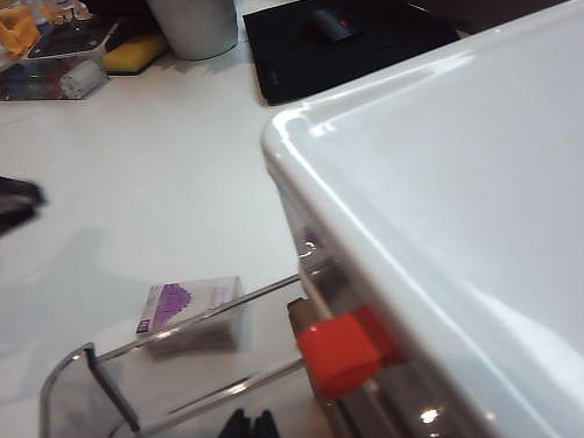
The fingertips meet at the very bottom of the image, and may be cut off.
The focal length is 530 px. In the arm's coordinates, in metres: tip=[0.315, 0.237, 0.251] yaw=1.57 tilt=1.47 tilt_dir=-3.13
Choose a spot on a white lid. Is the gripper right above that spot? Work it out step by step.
White lid: at (487, 176)
Spot straight below the gripper: below the image
Gap right in the image ≈ 0.053 m
Gap up in the image ≈ 0.050 m
Image right, in the arm's axes = (cos(yaw), sin(yaw)) = (cos(1.57), sin(1.57)) = (0.001, 1.000)
Image up, in the arm's axes = (-sin(yaw), cos(yaw)) = (-1.000, 0.001)
Move = gap right · image right + gap up · image up = 0.053 · (0.001, 1.000) + 0.050 · (-1.000, 0.001) = (-0.050, 0.053) m
New position = tip + move = (0.315, 0.237) + (-0.050, 0.053) = (0.265, 0.290) m
Length of the move = √((-0.050)² + 0.053²) = 0.073 m
Lined up (within 0.02 m)? 0.073 ≥ 0.02, so no
